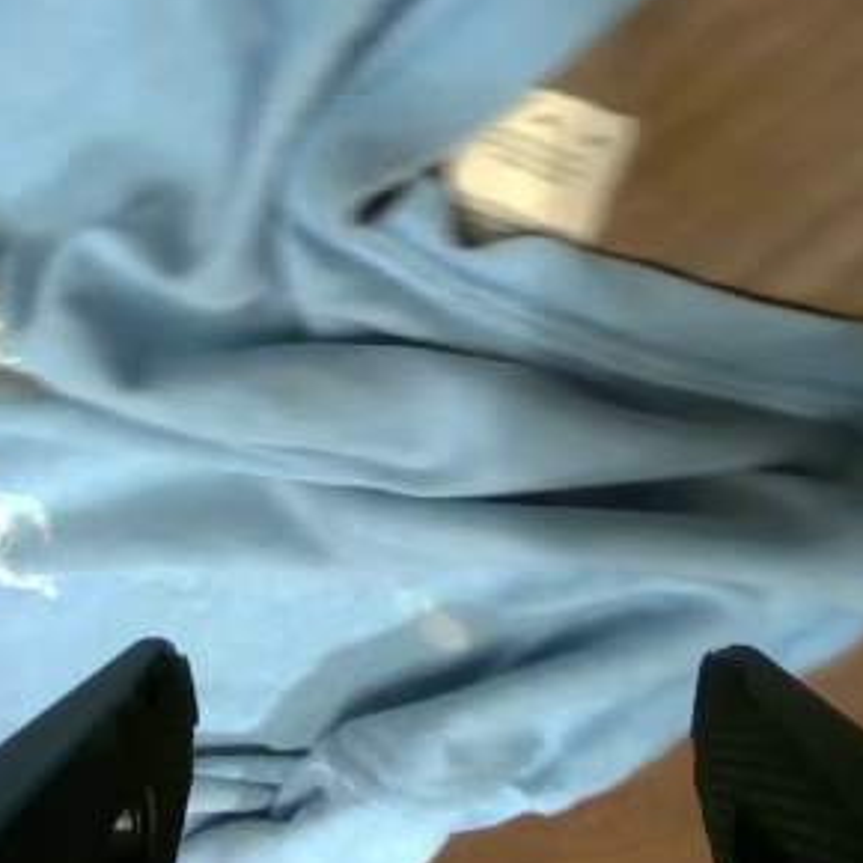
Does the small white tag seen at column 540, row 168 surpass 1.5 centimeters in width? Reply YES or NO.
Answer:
YES
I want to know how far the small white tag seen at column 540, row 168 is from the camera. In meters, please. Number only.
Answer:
0.160
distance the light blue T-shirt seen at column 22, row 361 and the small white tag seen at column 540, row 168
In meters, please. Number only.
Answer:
0.127
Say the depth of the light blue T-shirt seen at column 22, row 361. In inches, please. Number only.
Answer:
8.5
